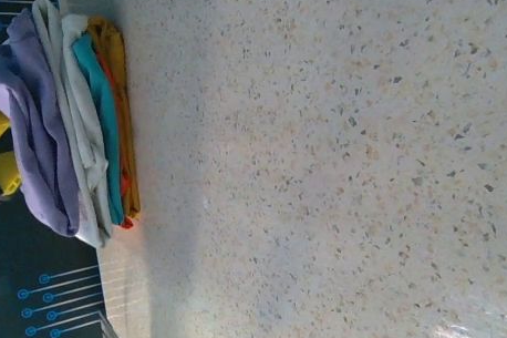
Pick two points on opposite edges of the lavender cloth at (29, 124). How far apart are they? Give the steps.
Actual span: about 19.5 cm
Edges: (2, 45), (68, 235)
Span in the image = sqrt((68 - 2)^2 + (235 - 45)^2) = 201 px
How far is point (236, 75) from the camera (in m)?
0.261
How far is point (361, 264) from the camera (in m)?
0.198
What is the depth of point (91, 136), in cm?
42.4
